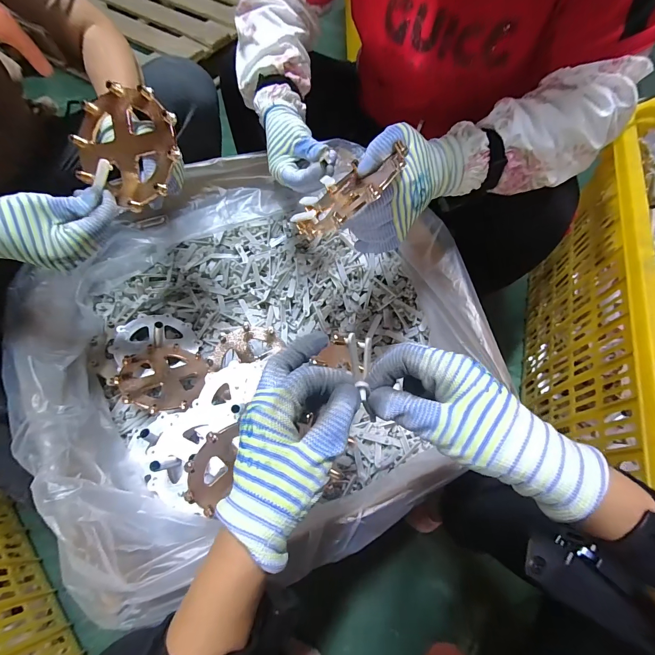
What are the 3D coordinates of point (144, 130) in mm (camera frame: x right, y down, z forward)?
(-214, -230, 385)

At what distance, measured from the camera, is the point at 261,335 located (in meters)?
0.525

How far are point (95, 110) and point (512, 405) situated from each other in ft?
1.738

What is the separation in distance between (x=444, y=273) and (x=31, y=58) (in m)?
1.829

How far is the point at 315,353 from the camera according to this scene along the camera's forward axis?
0.265m

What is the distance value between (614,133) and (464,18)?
0.238m

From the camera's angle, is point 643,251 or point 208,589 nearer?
point 208,589

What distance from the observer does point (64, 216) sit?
35.8cm

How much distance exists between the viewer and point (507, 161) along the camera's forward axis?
389mm

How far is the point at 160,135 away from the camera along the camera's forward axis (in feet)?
1.227

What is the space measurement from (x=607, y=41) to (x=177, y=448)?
2.362 feet

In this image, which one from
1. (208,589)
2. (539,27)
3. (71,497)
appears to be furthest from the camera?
(539,27)

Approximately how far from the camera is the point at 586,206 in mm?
689

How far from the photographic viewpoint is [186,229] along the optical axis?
0.613m

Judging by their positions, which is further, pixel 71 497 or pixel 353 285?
pixel 353 285

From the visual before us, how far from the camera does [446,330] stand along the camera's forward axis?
481 millimetres

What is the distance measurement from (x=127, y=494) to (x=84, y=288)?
1.251 ft

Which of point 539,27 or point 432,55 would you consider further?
point 432,55

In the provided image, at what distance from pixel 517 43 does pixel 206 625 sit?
64.5cm

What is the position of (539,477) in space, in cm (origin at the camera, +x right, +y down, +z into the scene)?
(13.0, 9.2, 20.1)

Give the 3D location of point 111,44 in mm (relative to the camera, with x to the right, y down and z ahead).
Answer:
(-327, -428, 497)

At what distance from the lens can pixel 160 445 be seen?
0.450 meters

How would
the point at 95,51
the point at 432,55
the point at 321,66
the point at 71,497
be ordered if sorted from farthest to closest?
the point at 321,66 → the point at 95,51 → the point at 432,55 → the point at 71,497
